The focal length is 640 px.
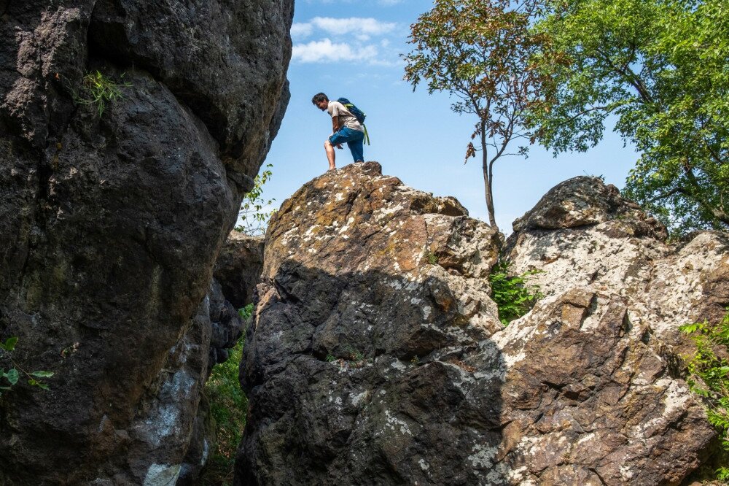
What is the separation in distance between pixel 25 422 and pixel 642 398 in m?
6.35

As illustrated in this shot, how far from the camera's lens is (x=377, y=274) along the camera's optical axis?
31.0 feet

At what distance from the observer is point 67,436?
627 centimetres

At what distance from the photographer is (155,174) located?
255 inches

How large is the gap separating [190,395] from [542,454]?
167 inches

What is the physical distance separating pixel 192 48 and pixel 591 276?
6491 millimetres

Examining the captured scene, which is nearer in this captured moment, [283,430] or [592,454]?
[592,454]

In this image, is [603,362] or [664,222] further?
[664,222]

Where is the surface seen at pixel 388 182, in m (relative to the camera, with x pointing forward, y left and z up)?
(10.55, -0.39, 1.00)

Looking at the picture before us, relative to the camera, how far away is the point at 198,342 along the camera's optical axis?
854 centimetres

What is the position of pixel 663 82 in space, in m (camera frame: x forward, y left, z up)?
(13.94, -6.50, 3.49)

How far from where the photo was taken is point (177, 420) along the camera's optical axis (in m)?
7.64

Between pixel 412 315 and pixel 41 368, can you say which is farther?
pixel 412 315

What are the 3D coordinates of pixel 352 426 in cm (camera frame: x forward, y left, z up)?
(809, 15, -231)

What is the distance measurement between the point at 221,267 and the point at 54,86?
713cm

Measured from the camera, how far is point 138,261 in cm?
650

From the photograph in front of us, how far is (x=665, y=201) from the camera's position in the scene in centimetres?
1327

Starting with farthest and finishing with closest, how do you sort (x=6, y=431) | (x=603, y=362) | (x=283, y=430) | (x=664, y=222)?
(x=664, y=222), (x=283, y=430), (x=603, y=362), (x=6, y=431)

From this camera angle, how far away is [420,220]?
9.80 metres

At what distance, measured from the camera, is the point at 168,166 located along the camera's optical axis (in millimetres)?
6562

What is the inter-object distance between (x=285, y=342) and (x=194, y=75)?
423cm

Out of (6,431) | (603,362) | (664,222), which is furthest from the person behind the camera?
(664,222)

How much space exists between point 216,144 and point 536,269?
5273 millimetres
